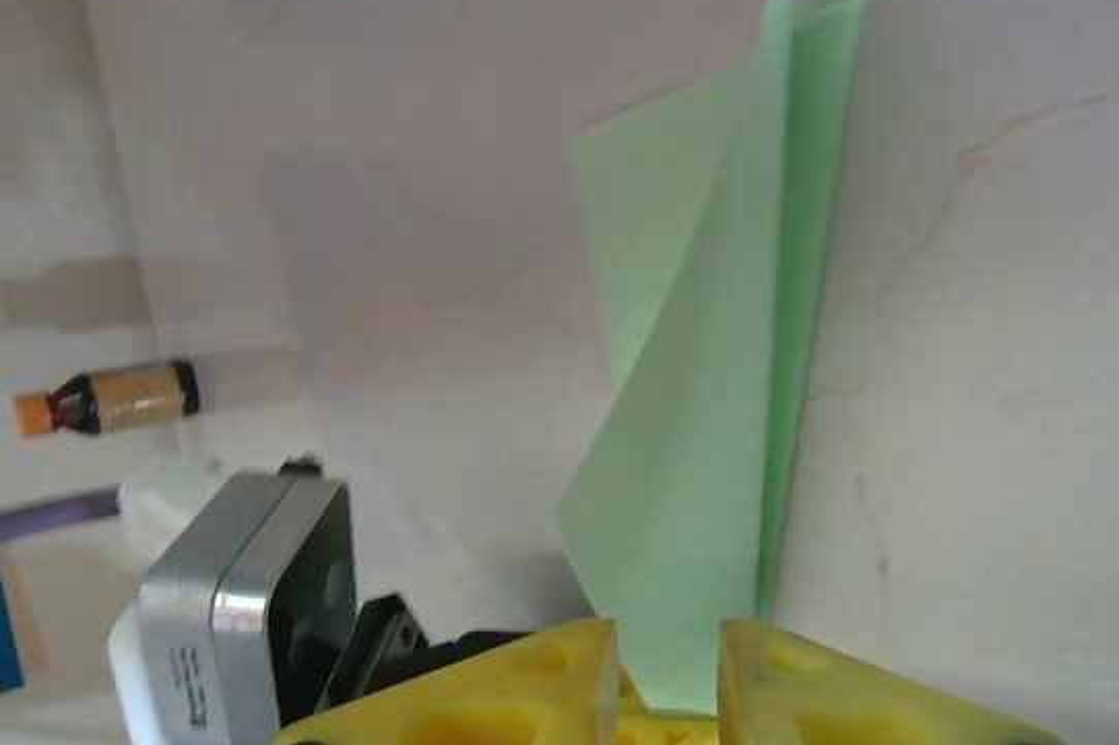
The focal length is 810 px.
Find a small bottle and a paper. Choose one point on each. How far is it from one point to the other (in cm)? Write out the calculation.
Small bottle: pixel (93, 403), depth ~ 52.1 cm
Paper: pixel (709, 182), depth ~ 17.2 cm
Gap in the image plane ~ 38.1 cm
Depth gap = 52.1 - 17.2 = 34.9 cm
Straight-line distance = sqrt(gap in the image plane**2 + depth gap**2) = sqrt(38.1**2 + 34.9**2) = 51.7 cm
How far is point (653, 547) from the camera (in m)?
0.189
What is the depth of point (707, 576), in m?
0.184
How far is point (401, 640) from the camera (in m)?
0.226
